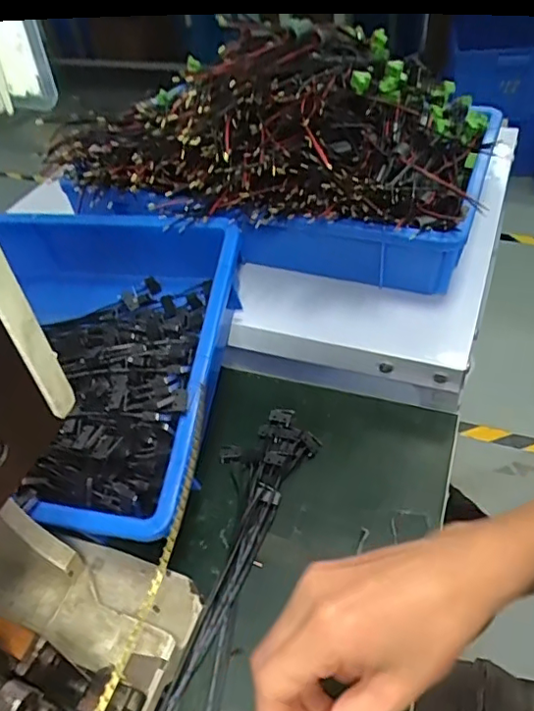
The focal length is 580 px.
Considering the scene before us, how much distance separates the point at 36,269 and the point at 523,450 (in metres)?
1.121

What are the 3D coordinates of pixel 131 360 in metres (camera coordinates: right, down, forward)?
(-0.108, 0.004, 0.457)

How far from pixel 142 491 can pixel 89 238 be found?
0.882 ft

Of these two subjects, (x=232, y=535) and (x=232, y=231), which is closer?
(x=232, y=535)

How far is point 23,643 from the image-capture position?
0.241 m

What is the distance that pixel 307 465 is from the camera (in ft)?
1.621

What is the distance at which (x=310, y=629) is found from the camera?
271mm

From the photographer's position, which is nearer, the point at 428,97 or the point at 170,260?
the point at 170,260

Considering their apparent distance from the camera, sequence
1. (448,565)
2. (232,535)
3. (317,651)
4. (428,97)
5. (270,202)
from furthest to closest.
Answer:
(428,97) > (270,202) > (232,535) > (448,565) > (317,651)

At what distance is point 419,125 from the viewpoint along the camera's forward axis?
57.3cm

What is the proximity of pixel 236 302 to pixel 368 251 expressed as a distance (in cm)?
13.3

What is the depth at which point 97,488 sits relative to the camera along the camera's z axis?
41.7cm

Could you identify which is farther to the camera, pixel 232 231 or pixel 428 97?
pixel 428 97

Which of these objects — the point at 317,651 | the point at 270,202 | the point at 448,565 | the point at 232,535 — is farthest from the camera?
the point at 270,202

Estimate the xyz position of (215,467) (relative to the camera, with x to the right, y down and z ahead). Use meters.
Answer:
(-0.045, 0.098, 0.501)

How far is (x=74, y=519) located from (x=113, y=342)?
15.1 centimetres

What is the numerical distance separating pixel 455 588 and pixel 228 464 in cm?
25.4

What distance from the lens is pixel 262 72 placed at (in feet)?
1.668

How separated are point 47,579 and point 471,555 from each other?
0.961 feet

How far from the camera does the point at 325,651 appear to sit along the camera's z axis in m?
0.266

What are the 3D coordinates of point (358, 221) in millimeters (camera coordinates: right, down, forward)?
(81, -118, 507)

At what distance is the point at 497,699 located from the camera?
50.8 centimetres

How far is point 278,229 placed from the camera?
1.807 ft
